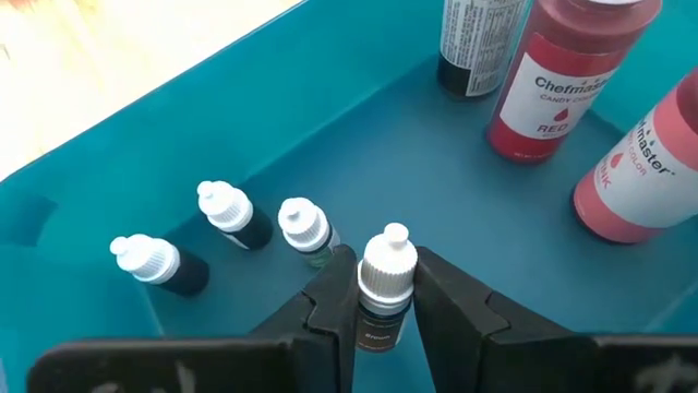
Next, the distance between the point at 137,84 and the blue bin @ 218,120.
(A) 12.4 centimeters (B) 46.7 centimeters (C) 6.4 centimeters (D) 24.1 centimeters
Answer:
A
Next, the distance between the small white-capped dropper bottle @ 384,286 and the point at 267,52.
(A) 60.5 centimeters (B) 10.9 centimeters (C) 19.3 centimeters (D) 34.2 centimeters
Answer:
B
Next, the distance between the point at 656,192 and the point at 467,227.
(A) 6.9 centimeters (B) 14.1 centimeters
Answer:
A
Next, the distance between the point at 486,262 and the point at 75,285.
(A) 34.1 centimeters (B) 17.0 centimeters
Answer:
B
Along the viewing direction, how far away is the point at 267,52?
(A) 32.2 centimeters (B) 14.7 centimeters
Answer:
B
Of the two, the blue bin @ 218,120 and the small white-capped dropper bottle @ 384,286, which one is farther back?
(A) the small white-capped dropper bottle (B) the blue bin
Answer:
B
